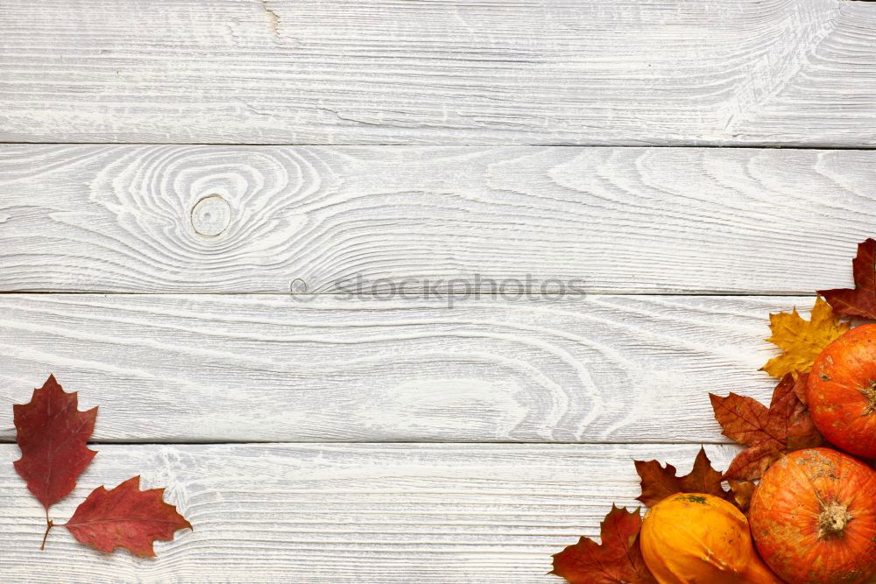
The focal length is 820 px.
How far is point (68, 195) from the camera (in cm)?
68.8
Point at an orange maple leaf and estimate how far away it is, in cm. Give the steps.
Pixel: (766, 426)
Endpoints: (724, 474), (808, 377)
Apparent size = √((808 - 724)² + (474 - 377)²) = 128 px
True size ≈ 10.3 cm
Distance = focal length · true size / apparent size = 820 · 10.3 / 128 = 66.0 cm
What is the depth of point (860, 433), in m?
0.62
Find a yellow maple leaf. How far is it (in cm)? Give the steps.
Pixel: (801, 338)
Endpoints: (764, 370), (832, 311)
Apparent size = √((832 - 764)² + (370 - 311)²) = 90 px
True size ≈ 7.4 cm
Distance = focal length · true size / apparent size = 820 · 7.4 / 90 = 67.4 cm
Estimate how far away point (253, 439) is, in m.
0.67
